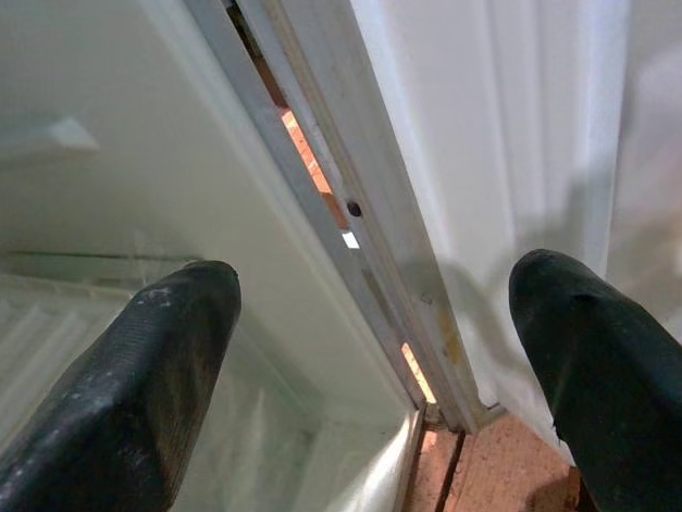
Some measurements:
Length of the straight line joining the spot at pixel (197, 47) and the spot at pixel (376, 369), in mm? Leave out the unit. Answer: 250
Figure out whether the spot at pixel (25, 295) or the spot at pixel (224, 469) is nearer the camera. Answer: spot at pixel (25, 295)
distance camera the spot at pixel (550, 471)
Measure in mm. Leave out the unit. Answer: 371
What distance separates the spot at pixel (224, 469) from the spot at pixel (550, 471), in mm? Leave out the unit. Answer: 270
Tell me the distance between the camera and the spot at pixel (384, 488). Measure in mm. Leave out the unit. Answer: 360
